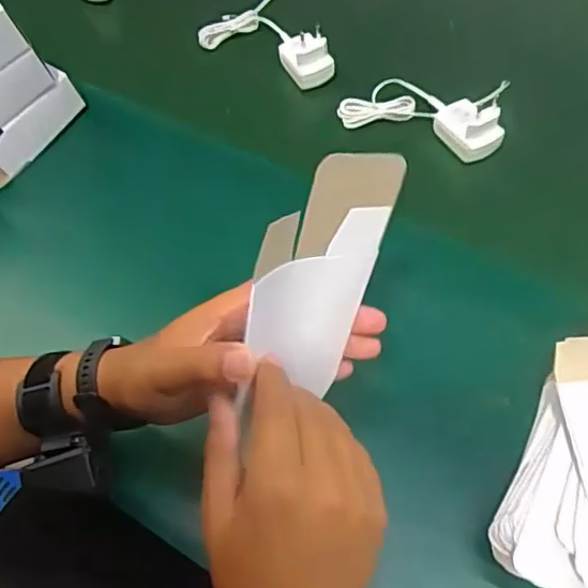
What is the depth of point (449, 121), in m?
0.561
